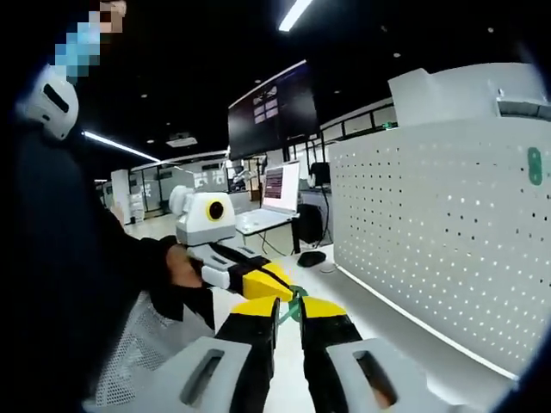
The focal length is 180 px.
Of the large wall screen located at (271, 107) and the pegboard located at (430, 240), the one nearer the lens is the pegboard.
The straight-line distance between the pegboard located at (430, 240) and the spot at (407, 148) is 16.1 cm.
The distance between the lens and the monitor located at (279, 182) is 90.3 cm.
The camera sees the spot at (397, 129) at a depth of 25.6 cm.
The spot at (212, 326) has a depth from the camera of 32.3 cm.
